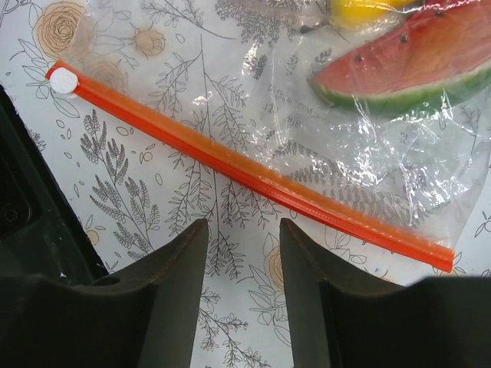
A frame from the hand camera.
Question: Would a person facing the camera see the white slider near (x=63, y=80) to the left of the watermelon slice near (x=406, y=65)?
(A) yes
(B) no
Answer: (B) no

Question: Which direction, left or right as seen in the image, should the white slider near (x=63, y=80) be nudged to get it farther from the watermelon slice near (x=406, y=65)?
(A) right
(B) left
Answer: (B) left

